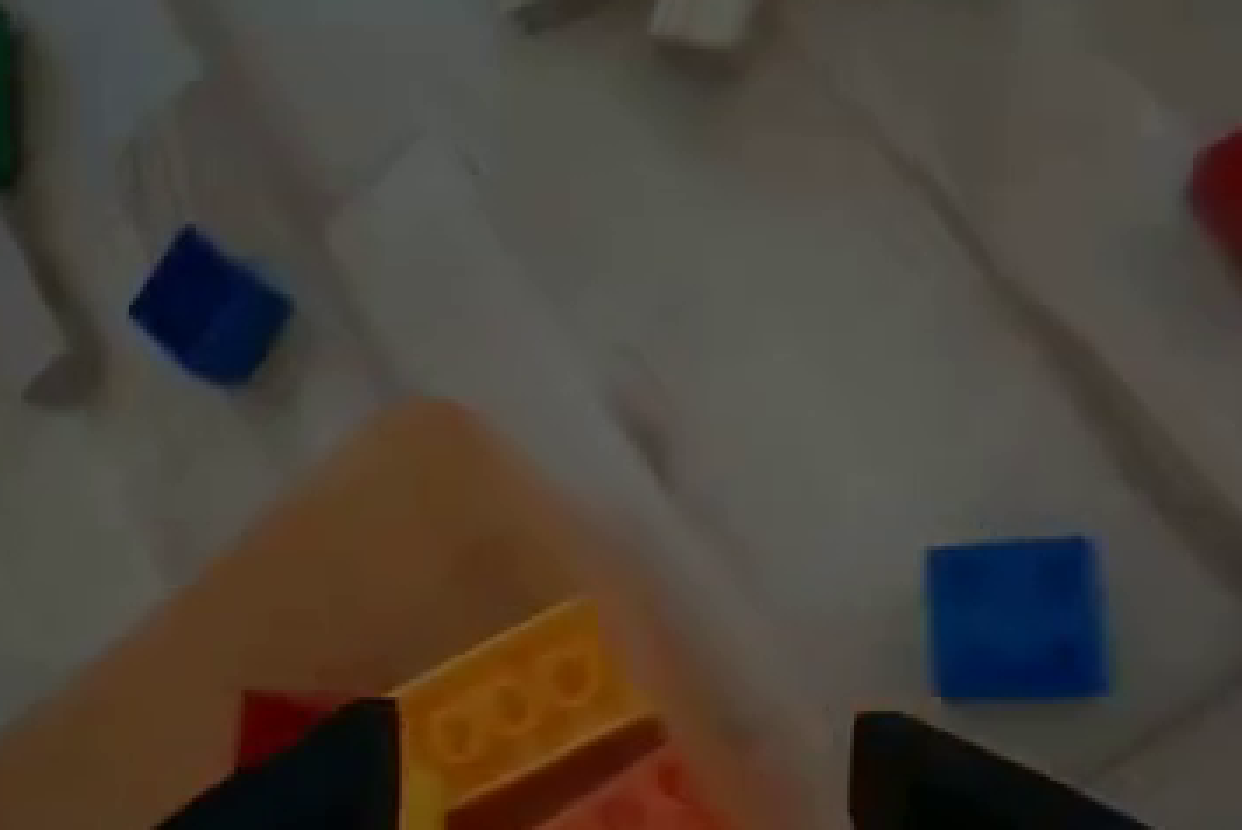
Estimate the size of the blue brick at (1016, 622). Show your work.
Real size ≈ 3.2 cm
Endpoints: (1012, 542), (1020, 703)
Apparent size = √((1020 - 1012)² + (703 - 542)²) = 161 px
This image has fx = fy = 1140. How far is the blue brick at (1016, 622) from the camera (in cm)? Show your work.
Depth = focal length · real size / apparent size = 1140 · 3.2 / 161 = 22.7 cm
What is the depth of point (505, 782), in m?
0.260
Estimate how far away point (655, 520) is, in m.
0.282
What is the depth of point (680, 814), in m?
0.246
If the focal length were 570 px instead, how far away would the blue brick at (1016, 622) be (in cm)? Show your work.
Depth = focal length · real size / apparent size = 570 · 3.2 / 161 = 11.3 cm
